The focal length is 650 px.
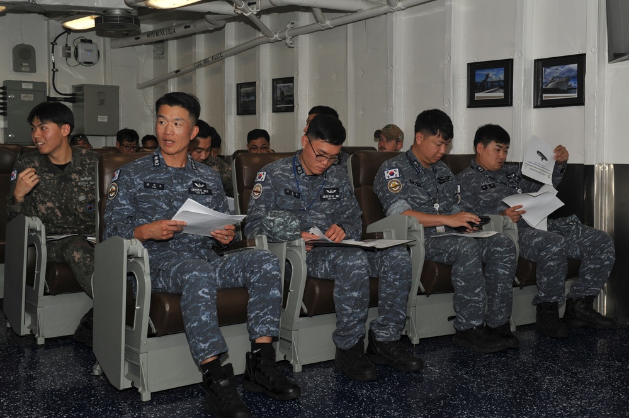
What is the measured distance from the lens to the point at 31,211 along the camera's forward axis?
3670 millimetres

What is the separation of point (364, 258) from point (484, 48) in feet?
9.75

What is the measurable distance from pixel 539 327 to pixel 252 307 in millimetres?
2052

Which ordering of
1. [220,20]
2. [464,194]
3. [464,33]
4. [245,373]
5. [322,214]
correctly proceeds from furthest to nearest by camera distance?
1. [220,20]
2. [464,33]
3. [464,194]
4. [322,214]
5. [245,373]

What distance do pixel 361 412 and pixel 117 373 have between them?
1.04m

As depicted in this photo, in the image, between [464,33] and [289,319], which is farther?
[464,33]

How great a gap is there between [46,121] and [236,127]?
4968mm

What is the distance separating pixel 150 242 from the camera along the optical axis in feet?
9.50

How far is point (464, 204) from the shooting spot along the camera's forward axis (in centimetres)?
411

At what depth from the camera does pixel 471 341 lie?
11.7 feet

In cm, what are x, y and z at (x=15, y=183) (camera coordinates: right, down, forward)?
(-166, -14, 359)

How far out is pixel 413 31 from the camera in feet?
19.6

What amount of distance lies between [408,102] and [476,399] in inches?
149

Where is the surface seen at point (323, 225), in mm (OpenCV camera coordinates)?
(49, 88, 3346)

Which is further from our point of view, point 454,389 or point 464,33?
point 464,33

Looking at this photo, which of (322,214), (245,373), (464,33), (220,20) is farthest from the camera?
(220,20)

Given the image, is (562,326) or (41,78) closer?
(562,326)

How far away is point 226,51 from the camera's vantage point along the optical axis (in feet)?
26.8

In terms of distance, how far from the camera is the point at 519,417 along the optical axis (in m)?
2.57

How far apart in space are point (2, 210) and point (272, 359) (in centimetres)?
242

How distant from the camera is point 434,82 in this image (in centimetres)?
579

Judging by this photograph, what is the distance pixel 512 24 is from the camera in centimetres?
507

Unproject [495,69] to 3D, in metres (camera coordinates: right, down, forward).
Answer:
(1.46, -1.13, 5.21)
